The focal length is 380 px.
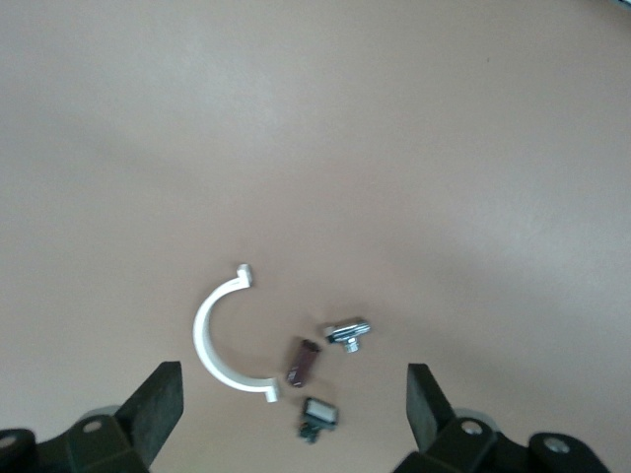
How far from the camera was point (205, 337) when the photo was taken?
0.54 m

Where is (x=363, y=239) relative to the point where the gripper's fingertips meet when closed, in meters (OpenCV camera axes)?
(0.070, -0.063, 0.347)

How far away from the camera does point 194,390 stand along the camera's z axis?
0.57 m

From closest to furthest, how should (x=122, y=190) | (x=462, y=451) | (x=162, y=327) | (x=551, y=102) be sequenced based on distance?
(x=462, y=451), (x=551, y=102), (x=122, y=190), (x=162, y=327)

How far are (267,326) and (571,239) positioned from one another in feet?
1.39

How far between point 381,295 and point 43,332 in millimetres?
499

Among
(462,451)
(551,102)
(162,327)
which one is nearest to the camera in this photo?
(462,451)

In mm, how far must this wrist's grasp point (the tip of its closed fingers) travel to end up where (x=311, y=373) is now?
410

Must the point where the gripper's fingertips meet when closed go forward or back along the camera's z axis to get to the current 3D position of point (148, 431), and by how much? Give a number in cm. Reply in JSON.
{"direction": "back", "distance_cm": 4.0}

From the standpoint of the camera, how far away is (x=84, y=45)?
0.48m

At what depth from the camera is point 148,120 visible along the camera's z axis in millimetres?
496

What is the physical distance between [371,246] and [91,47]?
441 millimetres

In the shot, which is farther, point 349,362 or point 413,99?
point 349,362

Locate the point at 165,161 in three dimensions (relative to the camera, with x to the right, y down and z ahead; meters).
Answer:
(-0.203, -0.106, 0.505)

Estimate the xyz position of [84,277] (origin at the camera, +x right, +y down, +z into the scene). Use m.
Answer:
(-0.335, 0.052, 0.542)

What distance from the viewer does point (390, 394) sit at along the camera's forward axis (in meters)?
0.55

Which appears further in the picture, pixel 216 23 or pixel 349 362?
pixel 349 362

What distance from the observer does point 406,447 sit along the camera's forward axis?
568 millimetres

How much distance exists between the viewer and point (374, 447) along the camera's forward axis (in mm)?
571

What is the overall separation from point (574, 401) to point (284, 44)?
626mm

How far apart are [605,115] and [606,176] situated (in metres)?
0.07

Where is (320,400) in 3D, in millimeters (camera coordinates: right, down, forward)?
(3, 235, 560)

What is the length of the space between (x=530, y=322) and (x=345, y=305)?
0.837 feet

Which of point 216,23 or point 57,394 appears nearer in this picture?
point 216,23

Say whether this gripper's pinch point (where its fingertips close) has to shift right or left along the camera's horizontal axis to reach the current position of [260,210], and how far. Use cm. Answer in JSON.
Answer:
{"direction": "left", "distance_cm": 6.7}

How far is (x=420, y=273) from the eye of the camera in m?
0.52

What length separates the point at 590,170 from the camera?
0.48 meters
